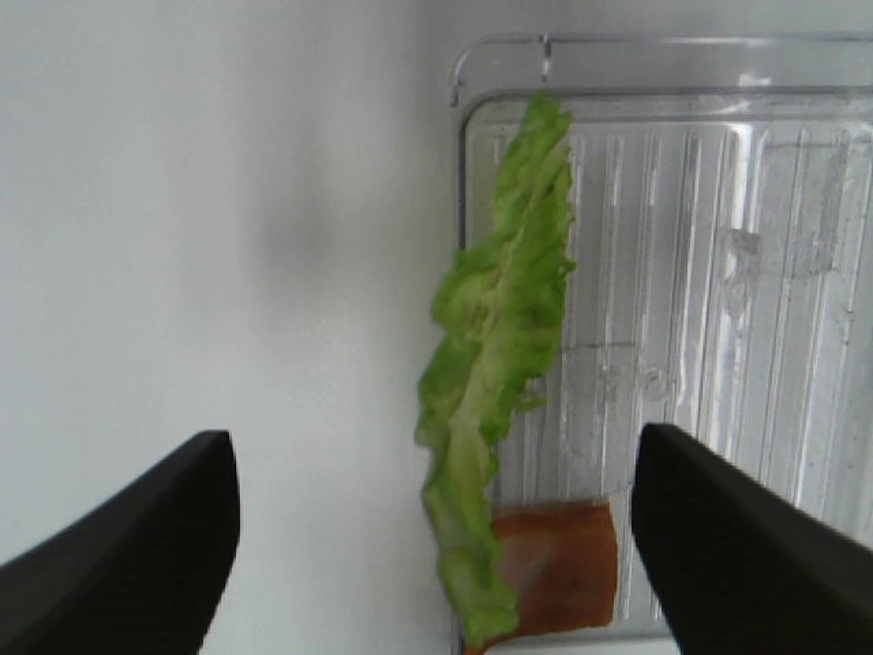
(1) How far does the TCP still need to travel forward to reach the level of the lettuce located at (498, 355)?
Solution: 72 mm
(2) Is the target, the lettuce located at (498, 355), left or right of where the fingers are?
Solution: Right
